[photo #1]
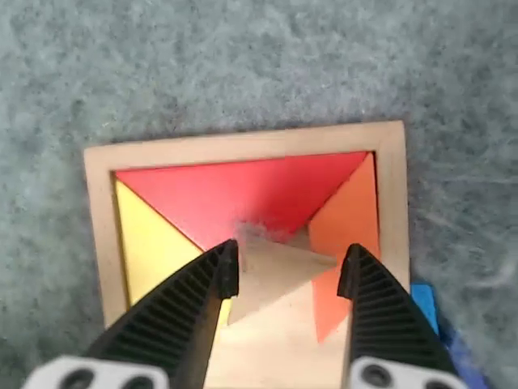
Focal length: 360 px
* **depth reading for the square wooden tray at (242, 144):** 0.140 meters
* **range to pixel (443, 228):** 0.141 meters
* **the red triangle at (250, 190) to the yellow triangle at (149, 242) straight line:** 0.050 meters
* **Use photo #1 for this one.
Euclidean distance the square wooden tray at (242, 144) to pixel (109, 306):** 0.093 meters
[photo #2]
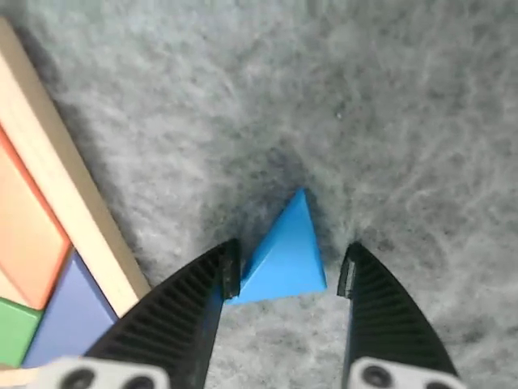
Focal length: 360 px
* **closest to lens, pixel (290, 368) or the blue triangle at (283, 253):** the blue triangle at (283, 253)
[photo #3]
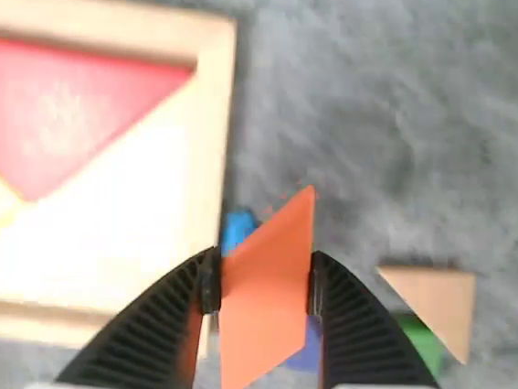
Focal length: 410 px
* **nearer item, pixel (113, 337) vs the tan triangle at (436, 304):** pixel (113, 337)
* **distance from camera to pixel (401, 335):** 0.092 meters
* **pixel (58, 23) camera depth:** 0.117 meters
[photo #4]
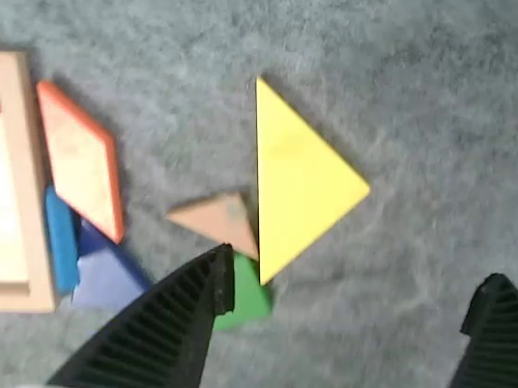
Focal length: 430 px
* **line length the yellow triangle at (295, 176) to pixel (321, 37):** 0.060 meters
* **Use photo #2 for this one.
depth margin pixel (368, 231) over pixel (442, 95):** 0.022 meters
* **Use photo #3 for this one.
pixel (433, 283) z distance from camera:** 0.148 meters
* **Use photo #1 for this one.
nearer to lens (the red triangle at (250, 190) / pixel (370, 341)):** pixel (370, 341)
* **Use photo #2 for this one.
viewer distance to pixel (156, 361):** 0.079 meters
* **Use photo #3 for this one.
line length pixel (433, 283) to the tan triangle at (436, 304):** 0.009 meters
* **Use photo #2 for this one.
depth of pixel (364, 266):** 0.106 meters
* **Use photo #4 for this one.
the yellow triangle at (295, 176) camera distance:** 0.193 meters
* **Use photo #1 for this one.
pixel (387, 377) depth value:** 0.074 meters
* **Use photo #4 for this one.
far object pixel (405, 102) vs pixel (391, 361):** pixel (391, 361)
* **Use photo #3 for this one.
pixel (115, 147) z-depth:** 0.134 meters
